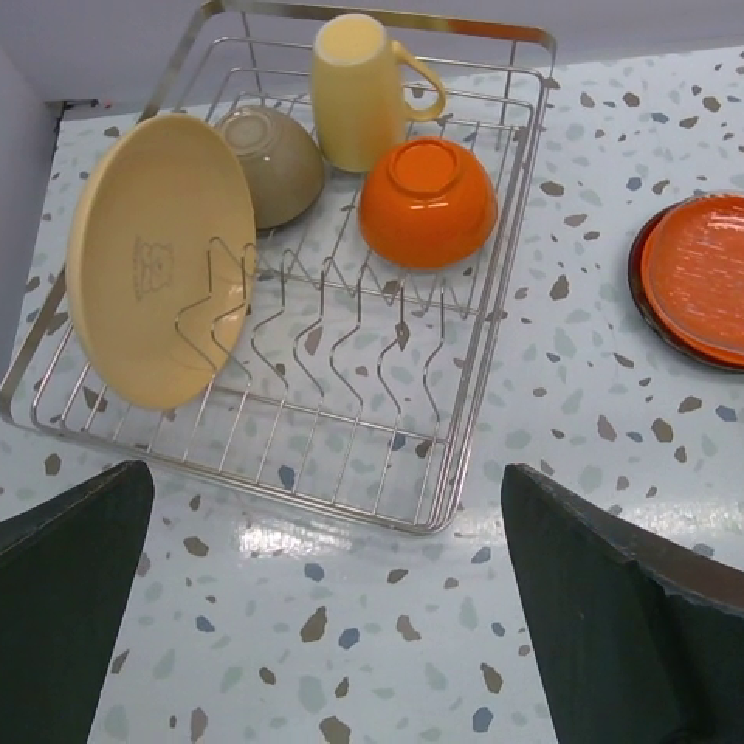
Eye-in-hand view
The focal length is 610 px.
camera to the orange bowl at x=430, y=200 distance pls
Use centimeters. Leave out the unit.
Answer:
45.6
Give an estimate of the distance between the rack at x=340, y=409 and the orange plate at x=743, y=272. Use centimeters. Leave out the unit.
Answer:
33.4
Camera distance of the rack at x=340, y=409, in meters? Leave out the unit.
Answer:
0.481
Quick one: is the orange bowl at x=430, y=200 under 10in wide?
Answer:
Yes
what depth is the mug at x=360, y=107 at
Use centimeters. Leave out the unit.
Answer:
48.0
